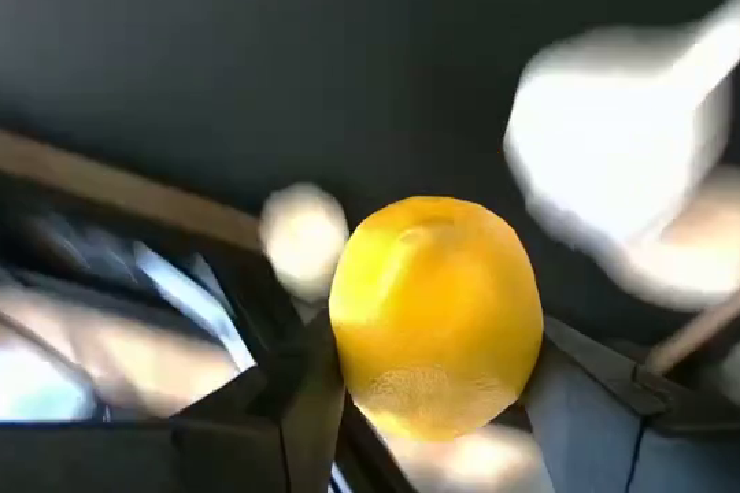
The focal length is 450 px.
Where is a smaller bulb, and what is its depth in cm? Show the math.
Pixel: (303, 226)
Endpoints: (283, 285), (318, 188)
Size in the image = √((318 − 283)² + (285 − 188)²) = 103 px
True size ≈ 4.1 cm
Distance = focal length × true size ÷ size in the image = 450 × 4.1 ÷ 103 = 17.9 cm
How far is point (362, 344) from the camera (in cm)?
7.6
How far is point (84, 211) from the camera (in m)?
0.175
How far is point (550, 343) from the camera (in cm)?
8.3
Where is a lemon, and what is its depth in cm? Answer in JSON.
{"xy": [435, 300], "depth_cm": 7.1}
